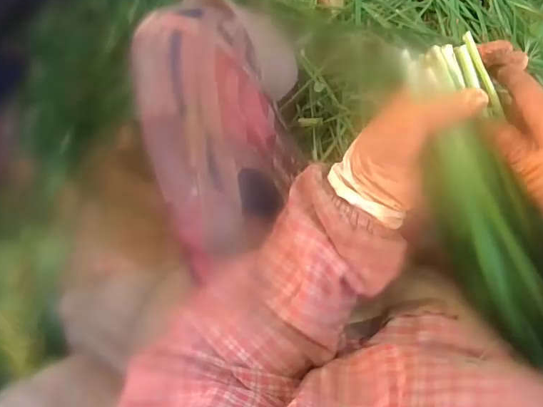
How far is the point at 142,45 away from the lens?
0.328 m

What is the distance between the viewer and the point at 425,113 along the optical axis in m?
0.257

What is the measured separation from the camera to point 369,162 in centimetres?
28.2

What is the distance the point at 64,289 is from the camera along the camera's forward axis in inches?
32.60

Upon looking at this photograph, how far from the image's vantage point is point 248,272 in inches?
12.92

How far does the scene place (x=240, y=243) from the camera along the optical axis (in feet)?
1.202

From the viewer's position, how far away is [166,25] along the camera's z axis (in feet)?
1.045

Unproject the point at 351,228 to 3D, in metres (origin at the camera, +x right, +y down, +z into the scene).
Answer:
(0.051, 0.016, 0.284)

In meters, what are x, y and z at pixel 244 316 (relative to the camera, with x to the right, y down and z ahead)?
(-0.022, 0.080, 0.305)

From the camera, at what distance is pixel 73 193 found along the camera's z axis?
83.6cm

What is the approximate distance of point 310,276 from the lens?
0.295 metres
